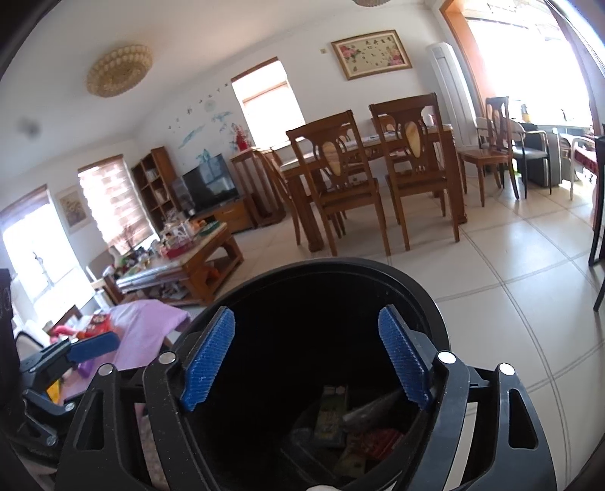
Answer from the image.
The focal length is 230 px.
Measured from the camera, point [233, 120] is 3.20 m away.
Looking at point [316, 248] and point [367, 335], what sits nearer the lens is point [367, 335].
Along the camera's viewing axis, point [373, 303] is 0.26 m out.
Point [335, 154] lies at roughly 1.38 m from the camera.
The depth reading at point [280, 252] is 2.33 m.
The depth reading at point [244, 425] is 0.27 m.
